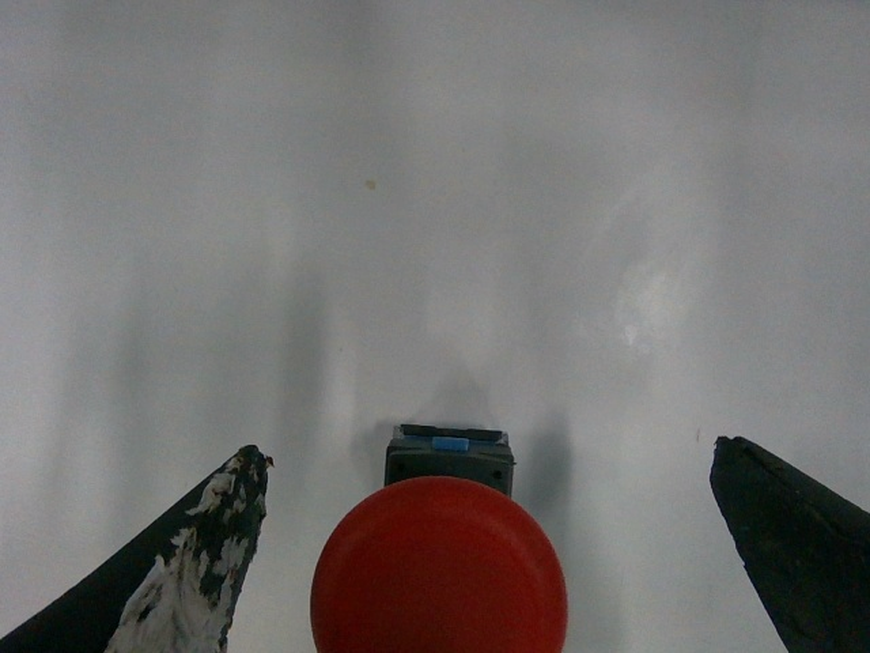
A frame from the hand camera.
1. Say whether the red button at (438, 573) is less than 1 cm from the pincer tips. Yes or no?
No.
